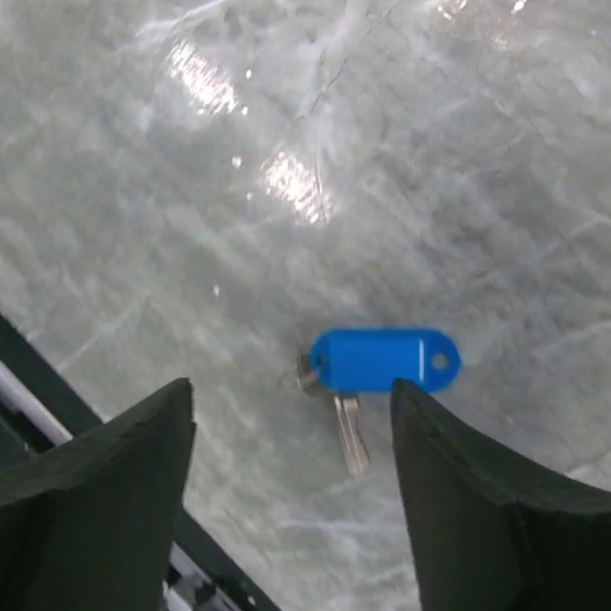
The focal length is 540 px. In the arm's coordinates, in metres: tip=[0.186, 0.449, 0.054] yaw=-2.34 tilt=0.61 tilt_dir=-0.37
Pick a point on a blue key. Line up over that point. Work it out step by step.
Blue key: at (356, 361)
Spot straight below the gripper: (320, 351)
Offset right in the picture ≈ 0.012 m
Offset up in the picture ≈ -0.002 m
Picture right, in the arm's axes = (cos(yaw), sin(yaw)) = (cos(-2.34), sin(-2.34)) = (-0.696, -0.718)
Picture up, in the arm's axes = (-sin(yaw), cos(yaw)) = (0.718, -0.696)
Move = offset right * picture right + offset up * picture up = 0.012 * (-0.696, -0.718) + (-0.002) * (0.718, -0.696) = (-0.010, -0.007) m
New position = tip + move = (0.186, 0.449) + (-0.010, -0.007) = (0.176, 0.442) m
Length of the move = sqrt((-0.010)^2 + (-0.007)^2) = 0.012 m
Lined up before the move (within 0.02 m)? 0.012 < 0.02, so yes
